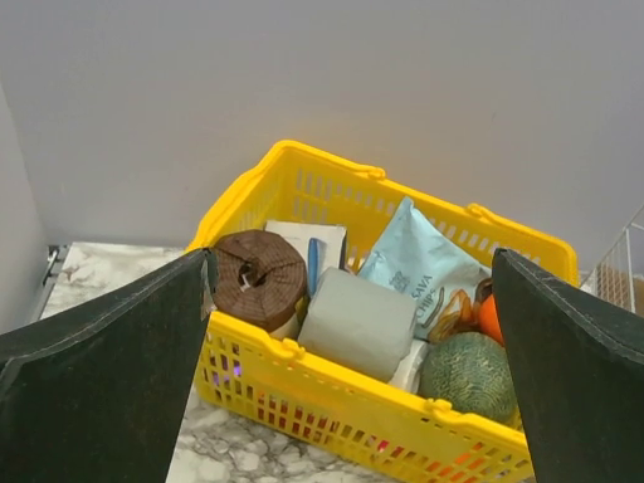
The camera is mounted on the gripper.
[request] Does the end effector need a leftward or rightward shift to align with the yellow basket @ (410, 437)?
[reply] Looks like right.
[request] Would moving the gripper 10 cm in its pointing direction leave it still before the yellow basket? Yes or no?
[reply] No.
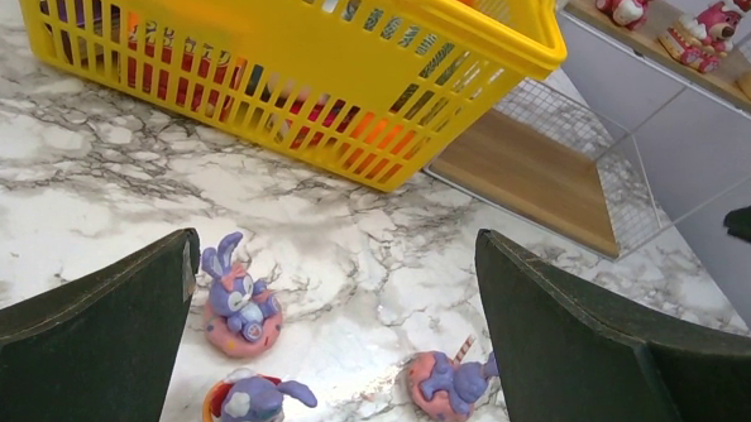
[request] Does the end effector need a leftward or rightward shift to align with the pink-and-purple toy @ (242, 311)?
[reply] Looks like left.
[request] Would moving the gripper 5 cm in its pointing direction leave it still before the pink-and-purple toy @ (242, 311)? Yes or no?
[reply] Yes.
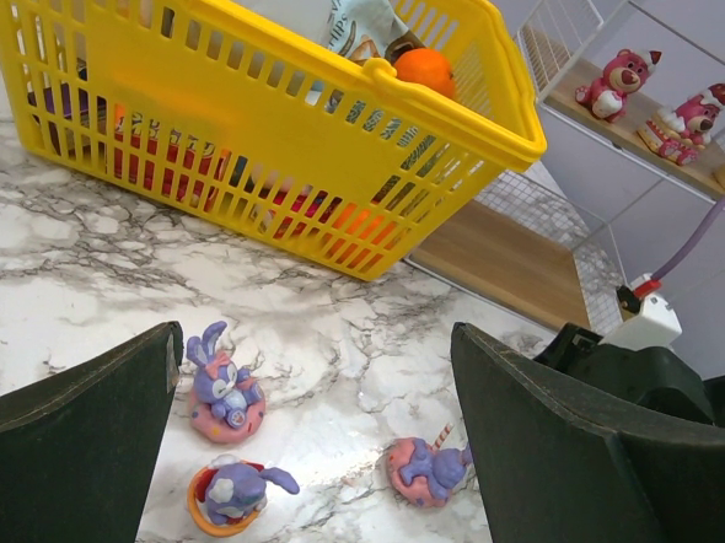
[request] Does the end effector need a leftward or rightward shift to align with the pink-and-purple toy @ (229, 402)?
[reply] Looks like left.
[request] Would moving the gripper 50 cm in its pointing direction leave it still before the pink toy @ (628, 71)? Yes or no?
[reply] No.
